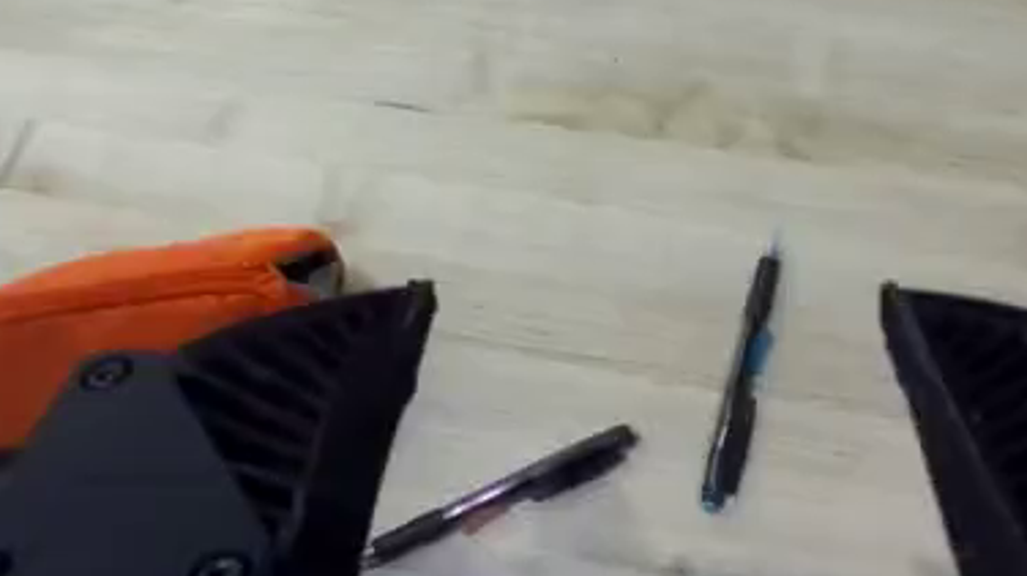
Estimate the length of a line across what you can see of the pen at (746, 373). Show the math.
Real size ≈ 14.0 cm
Edges: (713, 512), (778, 247)
Apparent size = √((778 − 713)² + (512 − 247)²) = 273 px
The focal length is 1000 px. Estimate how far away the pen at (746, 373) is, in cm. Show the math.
Depth = focal length × real size ÷ apparent size = 1000 × 14.0 ÷ 273 = 51.3 cm
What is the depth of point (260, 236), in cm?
46.4
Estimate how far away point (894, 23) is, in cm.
58.9
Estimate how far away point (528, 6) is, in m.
0.608
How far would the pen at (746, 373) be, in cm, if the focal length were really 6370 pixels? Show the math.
Depth = focal length × real size ÷ apparent size = 6370 × 14.0 ÷ 273 = 326.7 cm
